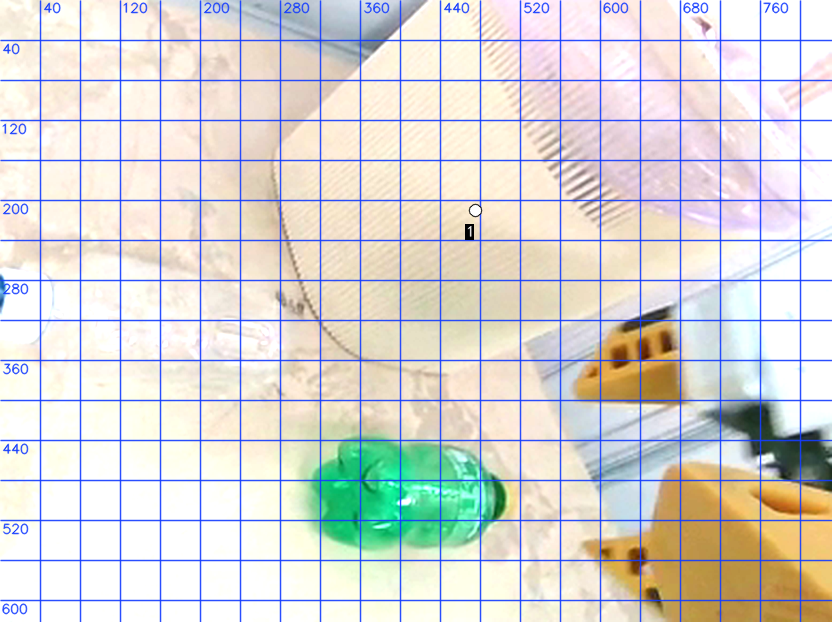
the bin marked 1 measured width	23 centimeters
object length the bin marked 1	37 centimeters
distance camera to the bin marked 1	49 centimeters
